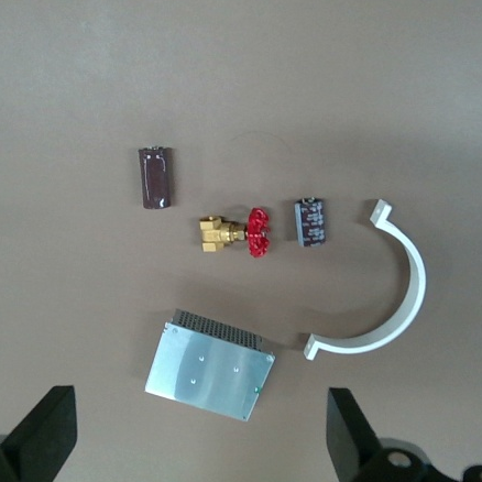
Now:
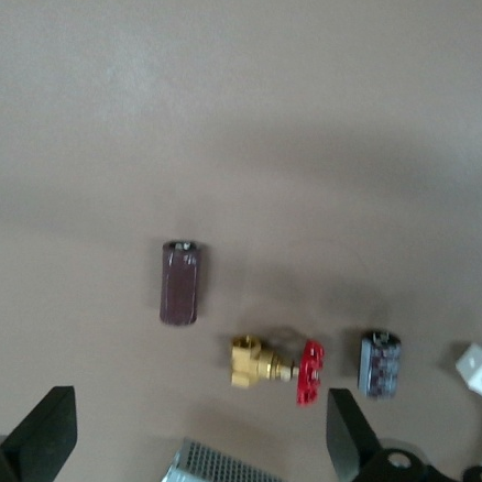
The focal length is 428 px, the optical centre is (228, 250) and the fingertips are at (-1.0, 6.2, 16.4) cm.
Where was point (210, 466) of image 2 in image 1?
[197, 324]
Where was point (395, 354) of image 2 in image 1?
[319, 209]
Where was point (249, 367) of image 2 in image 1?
[213, 234]
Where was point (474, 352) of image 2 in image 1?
[379, 204]
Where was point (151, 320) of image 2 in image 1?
[136, 215]
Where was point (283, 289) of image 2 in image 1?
[232, 176]
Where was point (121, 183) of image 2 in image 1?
[102, 109]
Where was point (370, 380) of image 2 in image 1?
[303, 231]
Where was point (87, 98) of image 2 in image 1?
[69, 47]
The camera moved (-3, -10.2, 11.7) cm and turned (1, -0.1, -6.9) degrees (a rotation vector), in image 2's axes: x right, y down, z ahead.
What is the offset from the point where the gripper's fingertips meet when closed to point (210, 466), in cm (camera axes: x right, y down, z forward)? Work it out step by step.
Match in image 1: (197, 324)
Lens distortion: small
Corrected for the turn = (197, 324) rotated by (-1, 0.1, 6.9) degrees = (189, 327)
Shift in y = 327 - 466 = -139 px
Pixels from centre = 327 - 250 = 77 px
Depth = (focal length * move down - pixels from centre * move ahead) / shift = (428 * (-10.2) - 77 * 11.7) / (-139) = (-4365.6 - 900.9) / (-139) = -5266.5 / (-139) = 37.9 cm
Right of the camera ≈ -1.5 cm
Down from the camera ≈ 19.3 cm
From the fingertips = (right, down, depth) - fingertips = (-1.5, 19.3, 37.9) - (-1.0, 6.2, 16.4) = (-0.5, 13.1, 21.5) cm
Between the fingers? no
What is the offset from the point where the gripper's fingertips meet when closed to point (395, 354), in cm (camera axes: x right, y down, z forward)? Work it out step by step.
Match in image 1: (319, 209)
Lens distortion: small
Corrected for the turn = (319, 209) rotated by (-1, 0.1, 6.9) degrees = (323, 228)
Shift in y = 228 - 354 = -126 px
Pixels from centre = 228 - 250 = -22 px
Depth = (focal length * move down - pixels from centre * move ahead) / shift = (428 * (-10.2) - (-22) * 11.7) / (-126) = (-4365.6 - (-257.4)) / (-126) = -4108.2 / (-126) = 32.6 cm
Right of the camera ≈ 12.9 cm
Down from the camera ≈ 8.0 cm
From the fingertips = (right, down, depth) - fingertips = (12.9, 8.0, 32.6) - (-1.0, 6.2, 16.4) = (13.9, 1.8, 16.2) cm
Between the fingers? no
